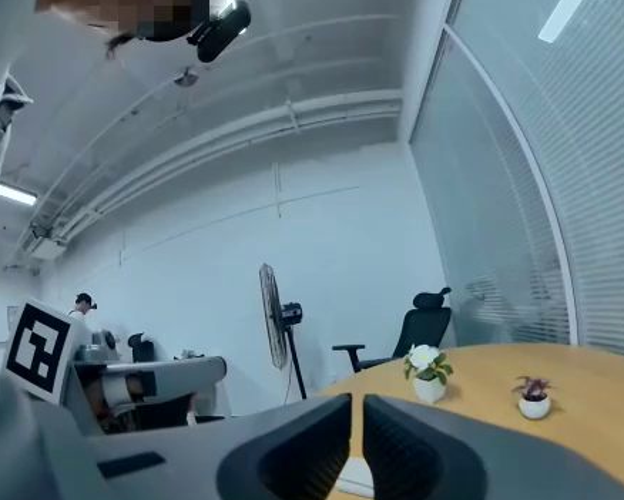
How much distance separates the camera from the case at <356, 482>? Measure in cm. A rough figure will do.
Roughly 21cm from the viewpoint.
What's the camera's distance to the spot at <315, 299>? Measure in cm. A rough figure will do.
191cm, roughly.
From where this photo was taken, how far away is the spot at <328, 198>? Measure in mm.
Depth: 2134mm.
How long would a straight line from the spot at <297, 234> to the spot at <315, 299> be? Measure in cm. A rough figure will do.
~65cm
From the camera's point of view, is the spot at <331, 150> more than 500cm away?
No
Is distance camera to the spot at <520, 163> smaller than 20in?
No
